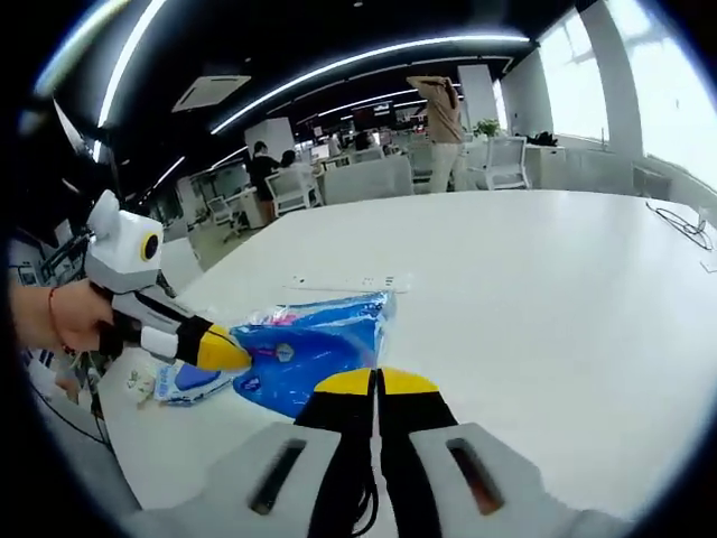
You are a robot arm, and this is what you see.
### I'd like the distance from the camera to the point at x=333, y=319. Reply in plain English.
16.9 cm.

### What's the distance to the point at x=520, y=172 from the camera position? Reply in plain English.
Depth: 190.9 cm.

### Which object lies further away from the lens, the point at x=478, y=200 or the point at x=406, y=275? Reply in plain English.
The point at x=478, y=200, I'd say.

